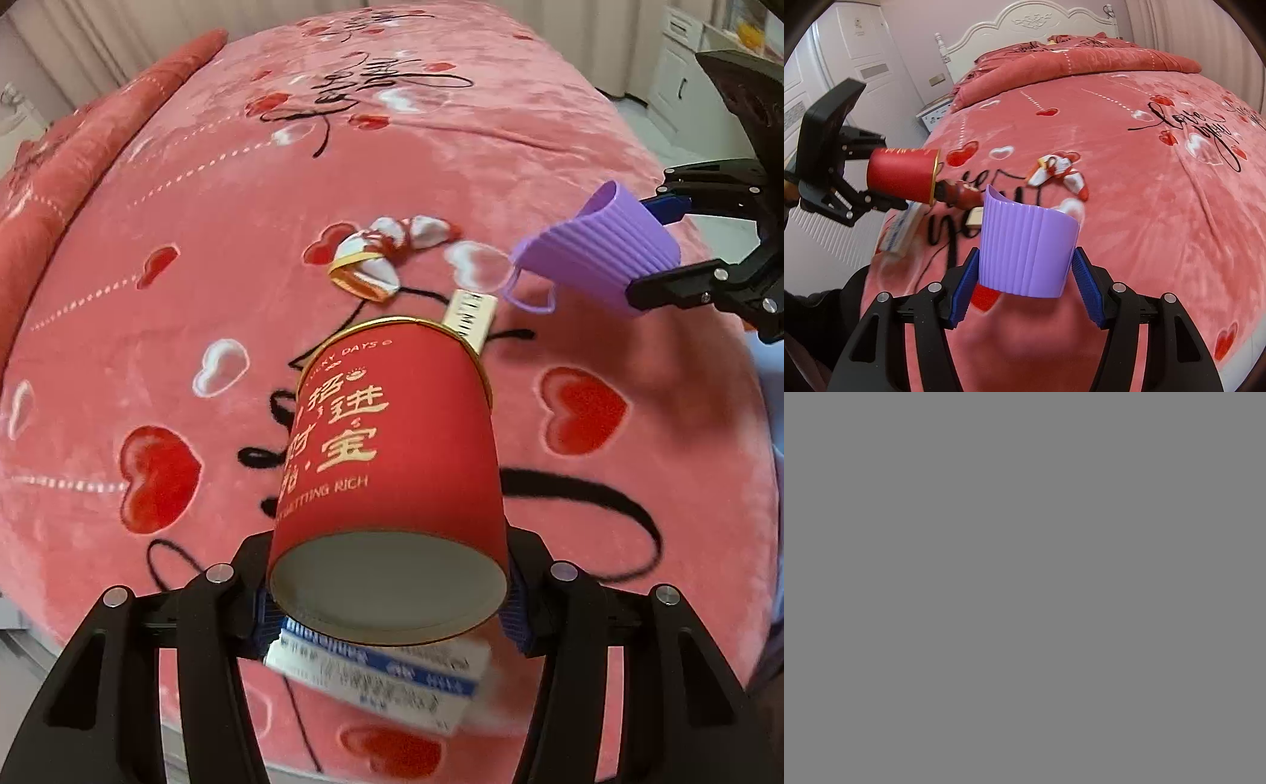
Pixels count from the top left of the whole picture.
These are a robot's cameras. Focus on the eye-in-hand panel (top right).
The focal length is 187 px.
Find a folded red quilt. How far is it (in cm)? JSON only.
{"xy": [1070, 63], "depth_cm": 60.4}
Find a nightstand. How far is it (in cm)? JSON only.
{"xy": [934, 111], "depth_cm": 135.4}
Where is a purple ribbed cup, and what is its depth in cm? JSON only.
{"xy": [1028, 250], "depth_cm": 9.2}
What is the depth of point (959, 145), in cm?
41.7
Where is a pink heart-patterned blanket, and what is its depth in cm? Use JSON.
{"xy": [1145, 211], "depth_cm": 18.3}
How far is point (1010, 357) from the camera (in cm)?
12.3
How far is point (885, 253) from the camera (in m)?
0.242
